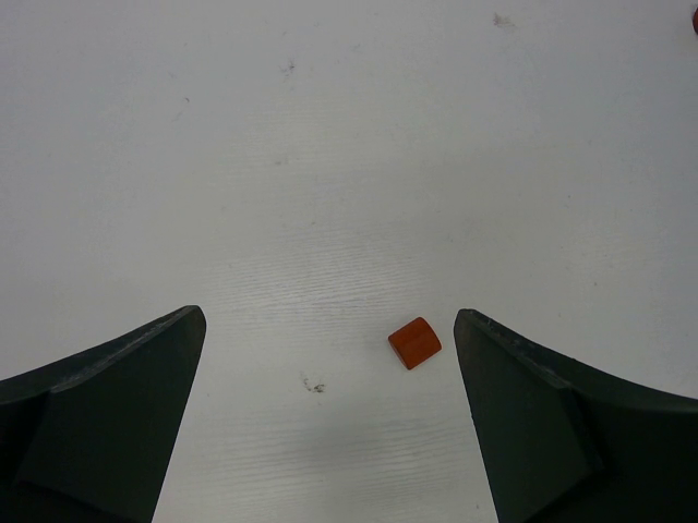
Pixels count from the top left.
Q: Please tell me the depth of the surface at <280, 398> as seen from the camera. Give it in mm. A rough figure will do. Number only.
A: 321
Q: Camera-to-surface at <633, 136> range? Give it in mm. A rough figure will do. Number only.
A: 353
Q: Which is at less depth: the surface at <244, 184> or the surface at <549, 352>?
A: surface at <549, 352>
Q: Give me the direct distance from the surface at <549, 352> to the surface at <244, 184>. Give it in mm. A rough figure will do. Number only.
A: 296
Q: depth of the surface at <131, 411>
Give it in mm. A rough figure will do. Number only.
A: 99
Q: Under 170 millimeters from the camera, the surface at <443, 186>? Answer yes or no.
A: No
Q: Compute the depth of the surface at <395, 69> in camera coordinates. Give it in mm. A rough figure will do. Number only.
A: 368
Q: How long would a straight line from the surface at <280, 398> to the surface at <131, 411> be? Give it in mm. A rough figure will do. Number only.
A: 231
